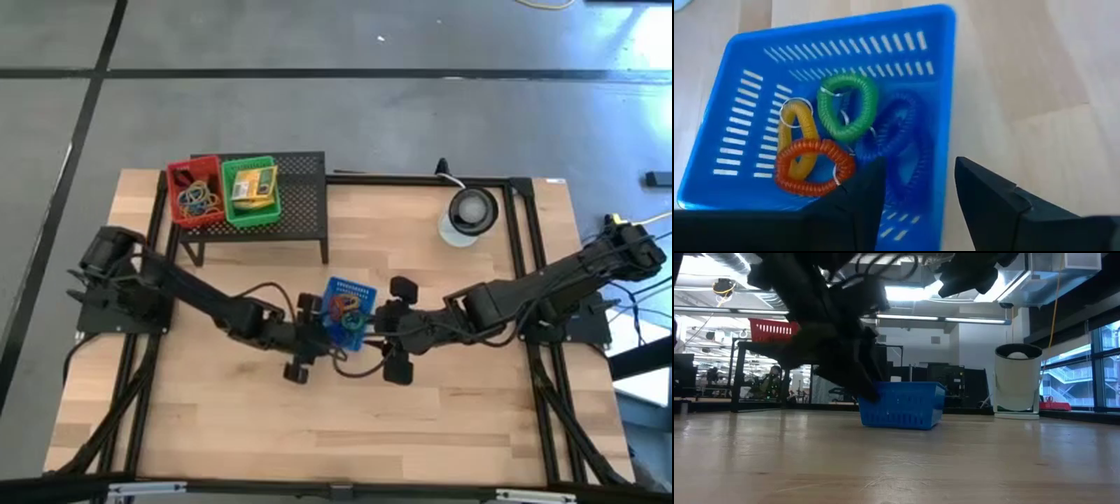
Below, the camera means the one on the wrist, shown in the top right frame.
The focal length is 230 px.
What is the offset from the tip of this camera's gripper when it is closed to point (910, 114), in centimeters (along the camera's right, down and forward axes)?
(-0.3, -2.8, 3.9)

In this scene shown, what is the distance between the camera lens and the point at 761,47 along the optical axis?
0.501 ft

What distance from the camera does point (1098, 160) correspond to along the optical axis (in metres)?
0.12

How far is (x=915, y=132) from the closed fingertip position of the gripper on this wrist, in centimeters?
4.1

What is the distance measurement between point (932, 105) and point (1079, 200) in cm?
9.5

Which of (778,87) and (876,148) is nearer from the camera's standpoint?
(876,148)

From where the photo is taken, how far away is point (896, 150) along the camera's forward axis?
14.4 centimetres

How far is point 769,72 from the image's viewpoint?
0.565ft

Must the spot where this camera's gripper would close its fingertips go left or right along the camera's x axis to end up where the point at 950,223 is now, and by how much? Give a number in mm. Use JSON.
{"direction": "right", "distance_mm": 20}

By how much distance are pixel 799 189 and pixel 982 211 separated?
129mm

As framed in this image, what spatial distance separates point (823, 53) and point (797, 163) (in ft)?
0.27

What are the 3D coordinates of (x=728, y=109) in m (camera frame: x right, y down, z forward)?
(-0.116, -0.012, 0.152)

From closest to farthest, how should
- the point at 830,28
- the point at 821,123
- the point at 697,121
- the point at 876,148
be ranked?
the point at 830,28 → the point at 876,148 → the point at 821,123 → the point at 697,121

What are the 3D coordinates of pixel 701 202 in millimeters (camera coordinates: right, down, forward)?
(-118, 45, 133)

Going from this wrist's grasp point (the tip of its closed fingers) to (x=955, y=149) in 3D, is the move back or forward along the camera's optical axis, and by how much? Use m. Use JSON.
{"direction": "forward", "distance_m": 0.034}

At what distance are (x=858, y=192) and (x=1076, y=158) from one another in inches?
4.76

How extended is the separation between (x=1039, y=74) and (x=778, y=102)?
0.624ft

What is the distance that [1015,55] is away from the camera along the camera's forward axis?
0.478ft

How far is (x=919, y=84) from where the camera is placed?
15.9cm

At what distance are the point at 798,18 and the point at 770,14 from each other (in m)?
0.04

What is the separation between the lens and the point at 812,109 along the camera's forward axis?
0.586 feet

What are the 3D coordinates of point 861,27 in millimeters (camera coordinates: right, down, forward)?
(-21, -55, 124)

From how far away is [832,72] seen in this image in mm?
166

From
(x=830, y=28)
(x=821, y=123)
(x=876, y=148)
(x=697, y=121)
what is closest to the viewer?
(x=830, y=28)

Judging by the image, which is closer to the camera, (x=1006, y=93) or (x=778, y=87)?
(x=1006, y=93)

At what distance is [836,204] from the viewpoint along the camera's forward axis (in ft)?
0.20
